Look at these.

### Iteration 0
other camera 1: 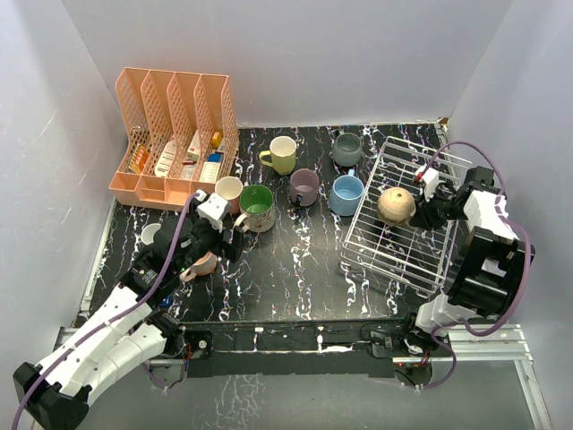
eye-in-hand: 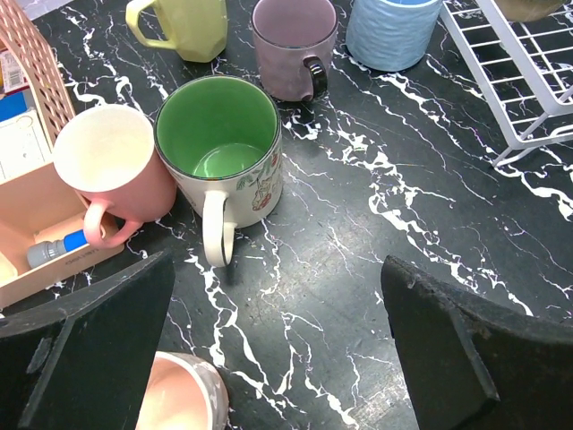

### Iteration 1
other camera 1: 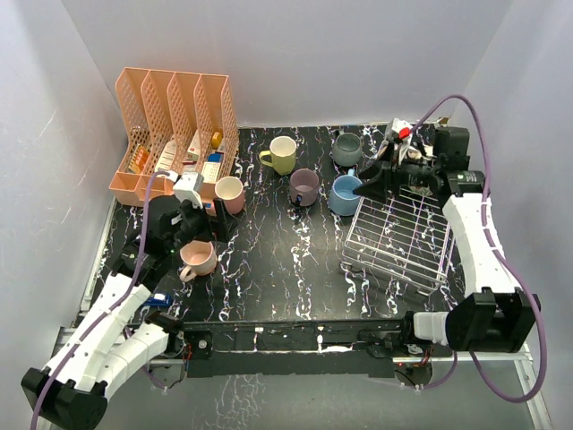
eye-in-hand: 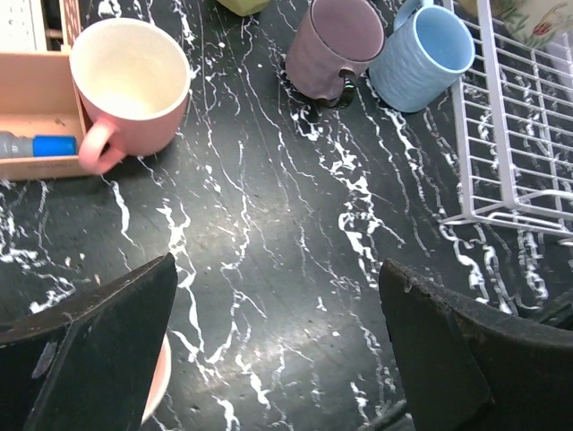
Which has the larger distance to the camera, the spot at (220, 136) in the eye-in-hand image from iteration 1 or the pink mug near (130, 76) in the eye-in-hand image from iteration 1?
spot at (220, 136) in the eye-in-hand image from iteration 1
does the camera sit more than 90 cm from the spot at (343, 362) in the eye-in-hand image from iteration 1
no
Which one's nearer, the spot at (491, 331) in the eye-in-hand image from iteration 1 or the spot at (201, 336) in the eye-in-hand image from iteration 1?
spot at (491, 331) in the eye-in-hand image from iteration 1
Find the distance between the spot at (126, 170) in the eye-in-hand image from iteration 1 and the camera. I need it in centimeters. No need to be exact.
34
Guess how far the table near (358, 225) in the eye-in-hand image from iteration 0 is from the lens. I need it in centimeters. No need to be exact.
36
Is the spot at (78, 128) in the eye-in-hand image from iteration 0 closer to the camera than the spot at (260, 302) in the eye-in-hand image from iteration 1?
yes
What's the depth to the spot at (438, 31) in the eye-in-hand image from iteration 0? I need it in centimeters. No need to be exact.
46
